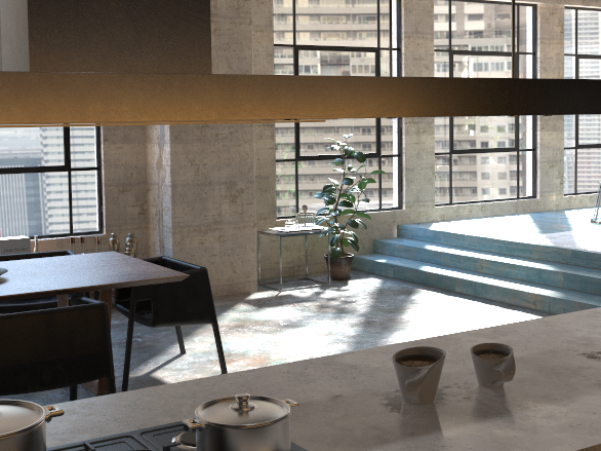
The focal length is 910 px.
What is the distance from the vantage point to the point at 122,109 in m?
1.69

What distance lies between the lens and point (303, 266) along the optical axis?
10115mm

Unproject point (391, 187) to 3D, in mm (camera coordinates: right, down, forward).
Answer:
(1073, -451, 10773)

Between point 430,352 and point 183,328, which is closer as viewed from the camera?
point 430,352

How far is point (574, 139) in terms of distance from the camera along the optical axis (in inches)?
488

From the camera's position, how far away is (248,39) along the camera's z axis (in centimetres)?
885

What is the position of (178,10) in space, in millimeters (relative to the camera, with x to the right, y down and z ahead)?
(-245, -432, 1809)

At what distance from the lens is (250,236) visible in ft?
29.7

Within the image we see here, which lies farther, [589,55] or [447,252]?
[589,55]

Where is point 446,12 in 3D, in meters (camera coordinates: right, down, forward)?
(1.78, -2.58, 11.00)

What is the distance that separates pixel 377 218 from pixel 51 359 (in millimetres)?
6328

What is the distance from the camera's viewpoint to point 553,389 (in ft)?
8.31

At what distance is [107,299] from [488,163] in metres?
7.08

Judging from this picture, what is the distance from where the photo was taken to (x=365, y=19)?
10.4 metres

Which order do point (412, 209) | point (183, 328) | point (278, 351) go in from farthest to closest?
point (412, 209), point (183, 328), point (278, 351)

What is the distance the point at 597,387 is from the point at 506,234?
7299 millimetres

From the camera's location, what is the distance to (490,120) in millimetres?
11535

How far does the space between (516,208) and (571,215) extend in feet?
2.27

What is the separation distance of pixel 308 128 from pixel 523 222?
2848mm

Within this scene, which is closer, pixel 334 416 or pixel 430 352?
pixel 334 416

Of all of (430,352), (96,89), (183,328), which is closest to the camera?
(96,89)

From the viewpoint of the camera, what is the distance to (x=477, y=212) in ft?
37.5

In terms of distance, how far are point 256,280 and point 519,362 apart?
643cm
